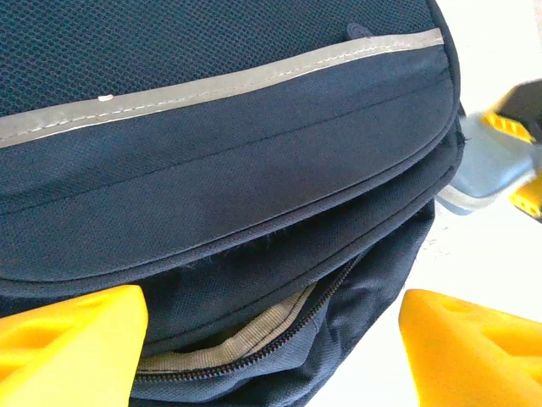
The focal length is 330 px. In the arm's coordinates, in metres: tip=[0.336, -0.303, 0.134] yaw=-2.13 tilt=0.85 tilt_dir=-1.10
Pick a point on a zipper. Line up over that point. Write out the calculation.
Zipper: pixel (220, 362)
Going straight down, the gripper lands at: (232, 295)
Error right in the picture: about -0.006 m
Error up in the picture: about -0.020 m
Picture right, in the arm's axes = (cos(yaw), sin(yaw)) = (cos(-2.13), sin(-2.13)) = (-0.531, -0.848)
Picture up, in the arm's axes = (-sin(yaw), cos(yaw)) = (0.848, -0.531)
Move = error right * picture right + error up * picture up = -0.006 * (-0.531, -0.848) + (-0.020) * (0.848, -0.531) = (-0.014, 0.016) m
New position = tip + move = (0.336, -0.303) + (-0.014, 0.016) = (0.322, -0.287) m
Distance to move = sqrt((-0.014)^2 + 0.016^2) = 0.021 m
Already lined up (within 0.02 m)? 0.021 >= 0.02, so no
